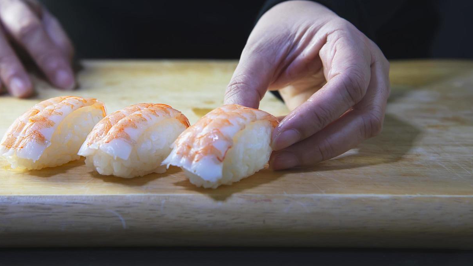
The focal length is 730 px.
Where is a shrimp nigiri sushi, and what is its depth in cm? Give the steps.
Location: (224, 146)
Opposite edges: (167, 166), (277, 121)
Span in the image = √((277 − 167)² + (166 − 121)²) = 119 px
Actual span ≈ 5.9 cm
Distance = focal length × actual span ÷ span in the image = 730 × 5.9 ÷ 119 = 36.2 cm
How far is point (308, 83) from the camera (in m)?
0.46
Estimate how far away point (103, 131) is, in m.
0.38
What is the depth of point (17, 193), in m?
0.36
